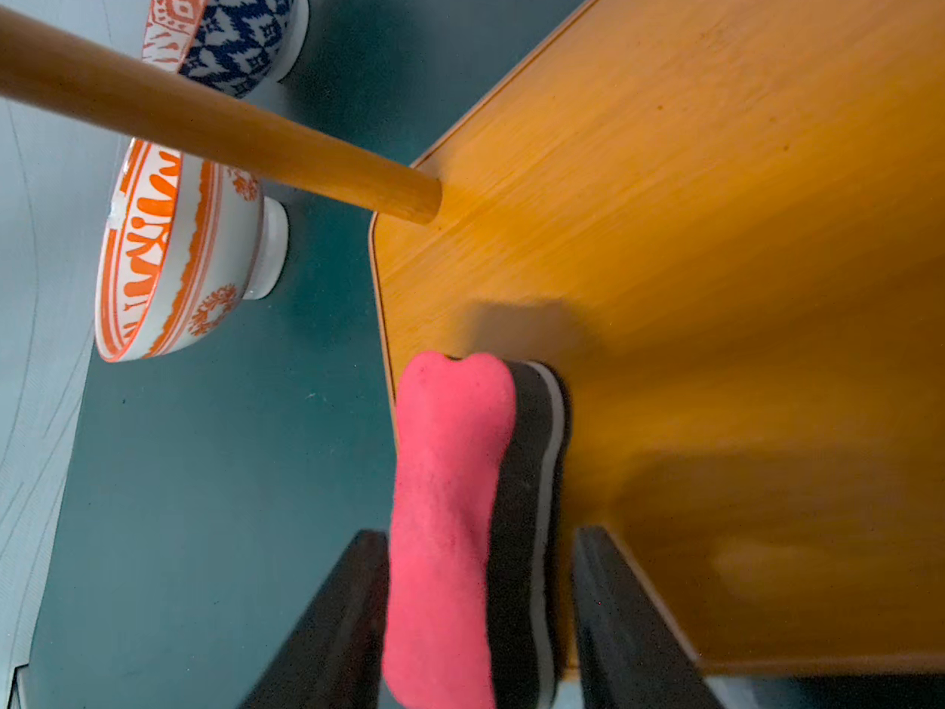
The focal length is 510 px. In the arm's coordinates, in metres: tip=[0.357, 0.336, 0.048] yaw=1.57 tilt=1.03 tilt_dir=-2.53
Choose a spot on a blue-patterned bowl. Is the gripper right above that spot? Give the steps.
Blue-patterned bowl: at (231, 7)
Where the gripper would land: (495, 570)
Gap right in the picture ≈ -0.125 m
Gap up in the picture ≈ 0.192 m
Picture right, in the arm's axes = (cos(yaw), sin(yaw)) = (cos(1.57), sin(1.57)) = (0.001, 1.000)
Picture up, in the arm's axes = (-sin(yaw), cos(yaw)) = (-1.000, 0.001)
Move = gap right · picture right + gap up · picture up = -0.125 · (0.001, 1.000) + 0.192 · (-1.000, 0.001) = (-0.192, -0.125) m
Target = tip + move = (0.357, 0.336) + (-0.192, -0.125) = (0.165, 0.211) m
Distance to move = √((-0.192)² + (-0.125)²) = 0.229 m
Lined up (within 0.02 m)? 0.229 ≥ 0.02, so no
